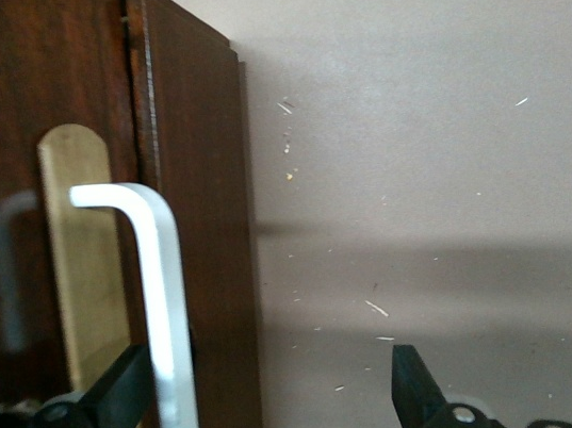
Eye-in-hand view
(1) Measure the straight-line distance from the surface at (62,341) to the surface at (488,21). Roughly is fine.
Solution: 259 mm
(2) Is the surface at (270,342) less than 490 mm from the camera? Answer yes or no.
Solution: yes
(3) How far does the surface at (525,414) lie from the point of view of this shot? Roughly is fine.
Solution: 254 mm
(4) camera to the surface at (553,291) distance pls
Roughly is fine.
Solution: 241 mm
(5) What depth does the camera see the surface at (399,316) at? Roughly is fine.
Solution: 268 mm
